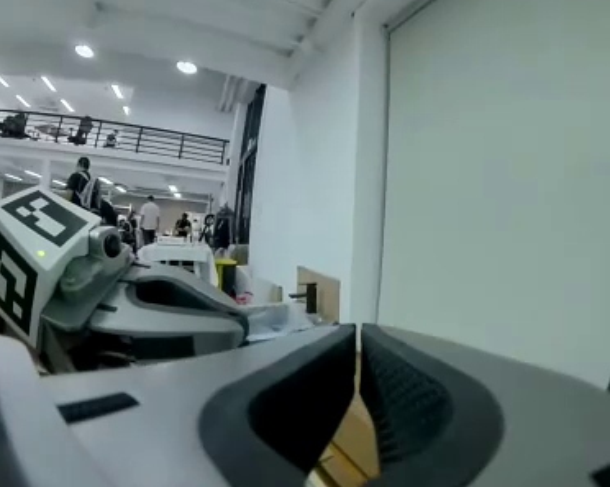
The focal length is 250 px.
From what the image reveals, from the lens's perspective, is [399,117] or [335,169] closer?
[399,117]

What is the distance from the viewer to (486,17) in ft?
2.090

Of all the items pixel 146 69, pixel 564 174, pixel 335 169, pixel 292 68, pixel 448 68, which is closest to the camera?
pixel 564 174

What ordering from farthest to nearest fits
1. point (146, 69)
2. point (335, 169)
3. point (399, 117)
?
1. point (146, 69)
2. point (335, 169)
3. point (399, 117)

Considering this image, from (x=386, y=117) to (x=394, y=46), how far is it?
20.56 inches

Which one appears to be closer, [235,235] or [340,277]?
[340,277]

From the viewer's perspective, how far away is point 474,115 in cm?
77.5

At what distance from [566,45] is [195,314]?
120.7 centimetres

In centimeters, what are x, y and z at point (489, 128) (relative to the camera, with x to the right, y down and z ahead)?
(70.3, -43.4, 72.3)

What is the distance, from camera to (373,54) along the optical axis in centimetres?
123.5

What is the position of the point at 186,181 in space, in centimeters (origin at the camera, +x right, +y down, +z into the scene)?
(-352.7, -172.2, 702.7)

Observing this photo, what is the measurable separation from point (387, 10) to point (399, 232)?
1439 mm

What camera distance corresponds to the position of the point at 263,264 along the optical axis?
9.223ft

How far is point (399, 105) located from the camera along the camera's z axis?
1.184m

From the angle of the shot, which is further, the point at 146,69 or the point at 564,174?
the point at 146,69

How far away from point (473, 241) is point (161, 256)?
234.4 cm

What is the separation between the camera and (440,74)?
915mm

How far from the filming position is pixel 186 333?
0.163 m

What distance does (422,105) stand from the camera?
3.394 feet

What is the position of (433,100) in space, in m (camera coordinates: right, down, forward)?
(0.604, -0.686, 0.963)

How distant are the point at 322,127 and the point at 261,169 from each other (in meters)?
1.755

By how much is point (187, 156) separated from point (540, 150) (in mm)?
7757

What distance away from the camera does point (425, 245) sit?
1031mm
